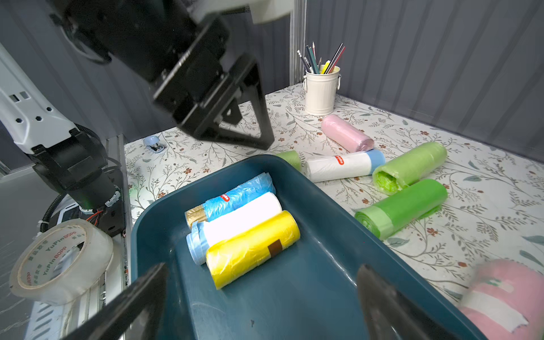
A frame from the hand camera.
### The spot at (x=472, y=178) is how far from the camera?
roughly 35.8 cm

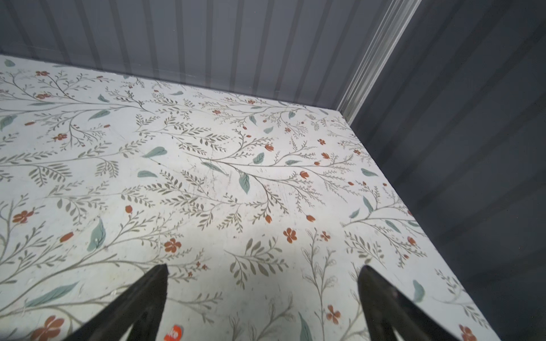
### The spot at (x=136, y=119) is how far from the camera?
roughly 29.9 cm

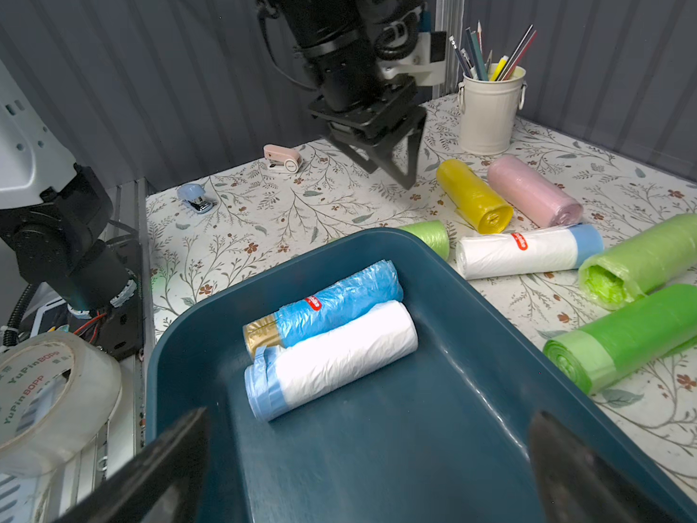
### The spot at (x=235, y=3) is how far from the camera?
roughly 57.8 cm

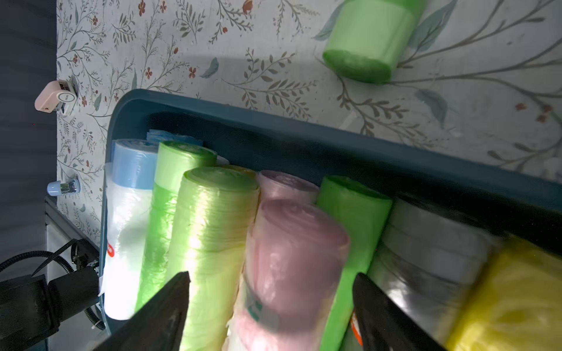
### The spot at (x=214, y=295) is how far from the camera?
roughly 11.7 cm

